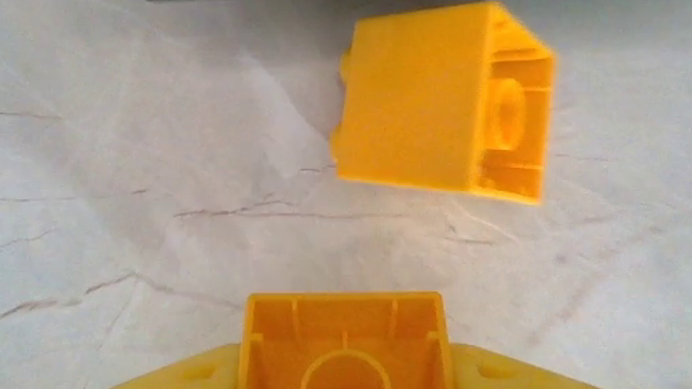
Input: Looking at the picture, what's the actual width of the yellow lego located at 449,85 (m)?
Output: It measures about 0.042 meters.
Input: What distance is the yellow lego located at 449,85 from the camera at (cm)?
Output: I'd estimate 9.0 centimeters.
